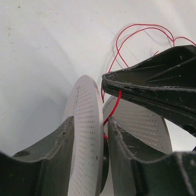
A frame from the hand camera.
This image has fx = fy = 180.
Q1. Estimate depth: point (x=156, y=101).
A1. 140 mm

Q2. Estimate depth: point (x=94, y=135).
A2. 139 mm

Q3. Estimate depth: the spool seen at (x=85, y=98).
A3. 179 mm

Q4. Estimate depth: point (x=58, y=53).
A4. 328 mm

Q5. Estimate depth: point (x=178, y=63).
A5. 163 mm

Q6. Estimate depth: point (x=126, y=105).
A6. 229 mm

